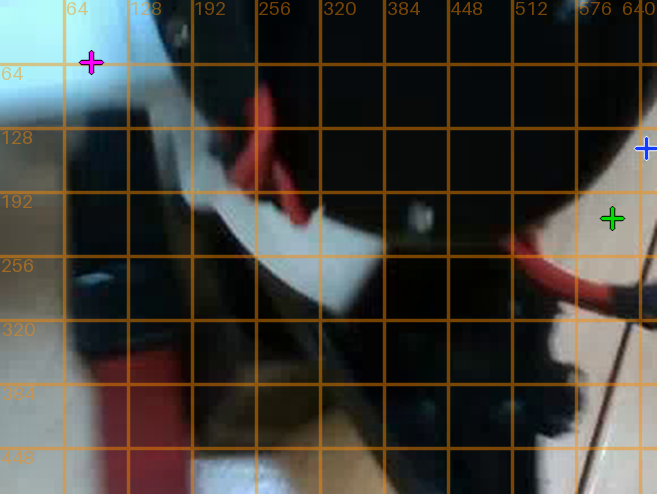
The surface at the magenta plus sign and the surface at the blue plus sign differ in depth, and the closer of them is the surface at the magenta plus sign.
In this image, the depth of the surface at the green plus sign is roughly 354 mm.
